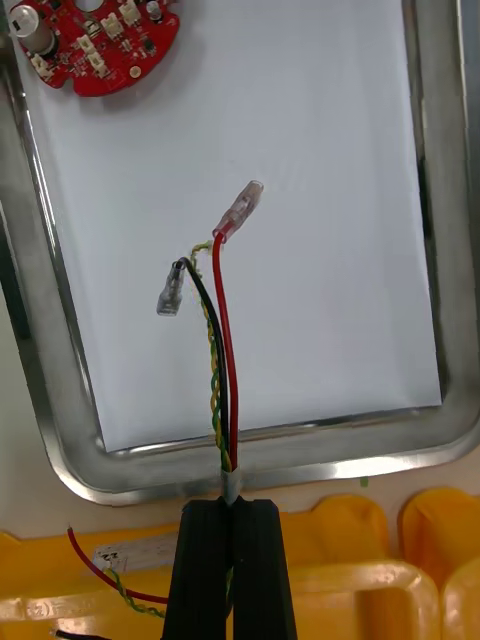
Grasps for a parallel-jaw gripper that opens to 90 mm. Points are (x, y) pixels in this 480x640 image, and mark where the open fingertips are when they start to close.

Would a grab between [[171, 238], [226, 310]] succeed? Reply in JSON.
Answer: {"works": true}

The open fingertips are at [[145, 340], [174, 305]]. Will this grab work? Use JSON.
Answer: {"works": false, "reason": "misses"}

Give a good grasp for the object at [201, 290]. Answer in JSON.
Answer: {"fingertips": [[181, 291], [215, 256]]}

